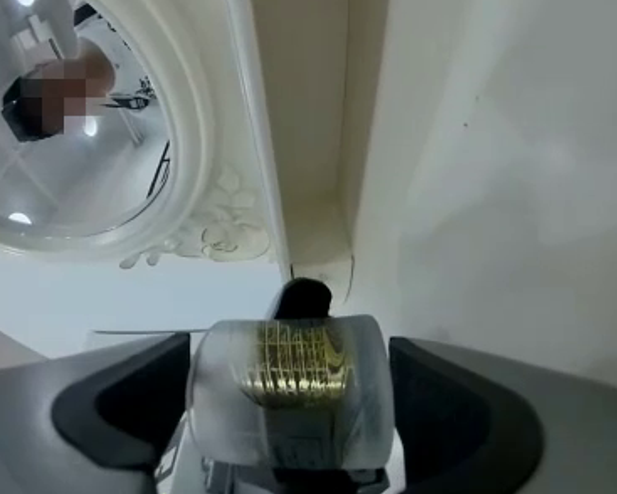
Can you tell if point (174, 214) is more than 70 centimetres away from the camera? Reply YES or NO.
NO.
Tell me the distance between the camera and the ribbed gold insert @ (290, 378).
9.7 centimetres.
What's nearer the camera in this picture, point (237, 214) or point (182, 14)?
Point (182, 14).
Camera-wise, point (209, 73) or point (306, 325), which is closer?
Point (306, 325).
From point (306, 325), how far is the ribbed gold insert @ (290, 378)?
2.3 centimetres.
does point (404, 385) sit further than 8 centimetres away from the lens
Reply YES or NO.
YES.
